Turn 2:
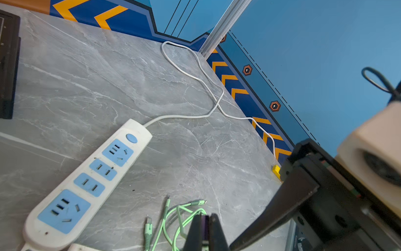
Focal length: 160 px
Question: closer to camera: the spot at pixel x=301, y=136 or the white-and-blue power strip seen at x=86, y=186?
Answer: the white-and-blue power strip seen at x=86, y=186

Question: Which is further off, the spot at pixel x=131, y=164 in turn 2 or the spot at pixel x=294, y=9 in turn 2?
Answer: the spot at pixel x=294, y=9 in turn 2

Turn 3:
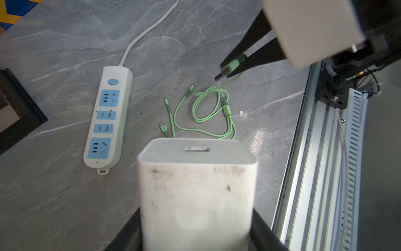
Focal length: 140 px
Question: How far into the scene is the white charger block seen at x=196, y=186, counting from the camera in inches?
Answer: 2.3 in

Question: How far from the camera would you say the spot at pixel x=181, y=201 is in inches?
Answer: 2.4 in

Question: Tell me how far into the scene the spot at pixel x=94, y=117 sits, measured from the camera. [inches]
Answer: 10.2 in

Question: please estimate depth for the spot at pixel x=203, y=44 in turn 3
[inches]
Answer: 14.2 in

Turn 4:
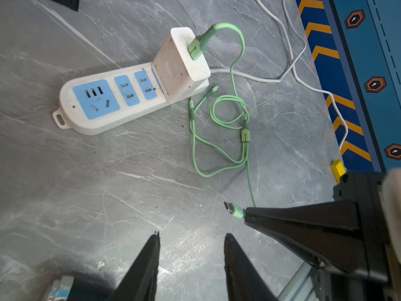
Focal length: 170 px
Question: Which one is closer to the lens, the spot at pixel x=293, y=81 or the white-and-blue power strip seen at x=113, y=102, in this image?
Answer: the white-and-blue power strip seen at x=113, y=102

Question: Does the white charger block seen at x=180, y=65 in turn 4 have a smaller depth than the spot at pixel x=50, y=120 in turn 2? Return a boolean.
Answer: true

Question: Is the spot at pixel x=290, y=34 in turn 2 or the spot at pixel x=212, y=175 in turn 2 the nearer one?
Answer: the spot at pixel x=212, y=175 in turn 2

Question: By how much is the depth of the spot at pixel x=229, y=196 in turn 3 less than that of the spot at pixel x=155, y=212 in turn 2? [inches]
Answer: 8.2 in

